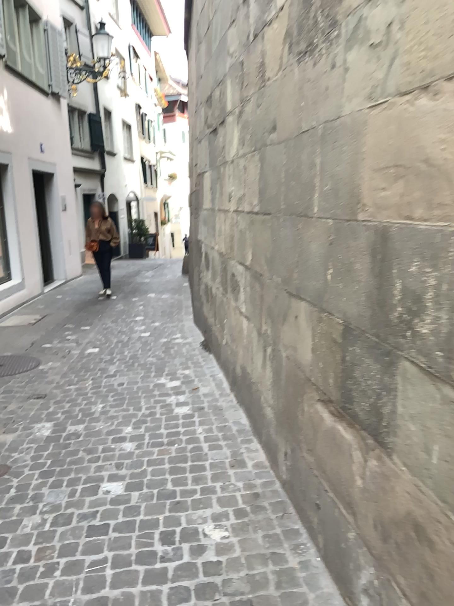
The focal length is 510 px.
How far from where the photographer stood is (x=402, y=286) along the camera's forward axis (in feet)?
4.64

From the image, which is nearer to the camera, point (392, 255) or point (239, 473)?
point (392, 255)

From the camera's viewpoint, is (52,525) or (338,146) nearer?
(338,146)

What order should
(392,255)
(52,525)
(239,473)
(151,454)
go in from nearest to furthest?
1. (392,255)
2. (52,525)
3. (239,473)
4. (151,454)

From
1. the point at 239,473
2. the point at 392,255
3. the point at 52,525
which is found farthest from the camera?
the point at 239,473

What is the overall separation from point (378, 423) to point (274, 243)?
130 centimetres

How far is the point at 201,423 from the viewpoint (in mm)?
3352

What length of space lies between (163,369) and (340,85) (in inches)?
124

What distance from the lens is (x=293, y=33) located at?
2.29m

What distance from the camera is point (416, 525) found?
1.40 meters

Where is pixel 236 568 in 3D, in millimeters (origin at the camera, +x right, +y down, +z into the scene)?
(42, 1088, 2027)

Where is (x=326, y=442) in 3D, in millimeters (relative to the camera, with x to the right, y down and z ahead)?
(401, 584, 2021)

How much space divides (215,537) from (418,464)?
1209 mm

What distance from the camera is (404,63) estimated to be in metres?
1.39

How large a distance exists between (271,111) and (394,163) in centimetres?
137

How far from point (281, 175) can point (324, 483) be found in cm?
144

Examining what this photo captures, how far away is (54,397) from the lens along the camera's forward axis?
3951 millimetres

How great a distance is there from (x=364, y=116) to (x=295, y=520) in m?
1.71

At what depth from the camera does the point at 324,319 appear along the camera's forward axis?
2.05 metres

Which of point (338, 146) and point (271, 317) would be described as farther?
point (271, 317)

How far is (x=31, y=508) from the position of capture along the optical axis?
8.22ft

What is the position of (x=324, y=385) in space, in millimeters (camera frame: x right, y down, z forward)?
(394, 360, 2037)

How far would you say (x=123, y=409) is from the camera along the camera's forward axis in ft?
11.9
